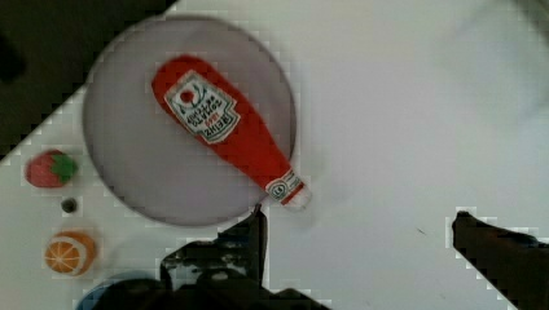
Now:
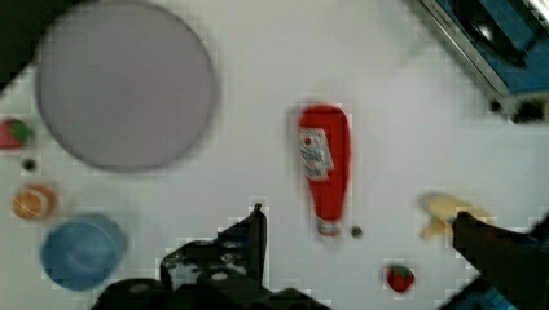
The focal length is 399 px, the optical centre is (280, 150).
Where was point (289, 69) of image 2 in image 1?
out of view
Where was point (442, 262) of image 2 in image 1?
[376, 243]
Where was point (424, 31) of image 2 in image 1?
out of view
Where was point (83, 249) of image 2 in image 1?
out of view
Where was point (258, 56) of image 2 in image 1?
out of view
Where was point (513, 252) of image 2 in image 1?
on the gripper
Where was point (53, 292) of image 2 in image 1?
out of view
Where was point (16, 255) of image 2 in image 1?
out of view
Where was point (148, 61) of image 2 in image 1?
out of view
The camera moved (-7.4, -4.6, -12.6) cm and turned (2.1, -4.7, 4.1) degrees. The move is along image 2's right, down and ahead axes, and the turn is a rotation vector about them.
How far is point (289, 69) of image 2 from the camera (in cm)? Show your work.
Same point in image 1: out of view, so can't triangulate
Depth by eye ≈ 56.3 cm
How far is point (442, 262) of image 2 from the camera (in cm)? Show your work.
Same point in image 1: (376, 243)
Lens distortion: small
Corrected for the turn = (376, 243) rotated by (-2.1, 4.7, -4.1) degrees = (420, 252)
Parallax in x = 420 - 442 = -22 px
Pixels from centre = 420 - 280 = 140 px
Depth = (focal length * move right - pixels from centre * move ahead) / parallax = (399 * (-7.4) - 140 * (-12.6)) / (-22) = (-2952.6 - (-1764)) / (-22) = -1188.6 / (-22) = 54.0 cm
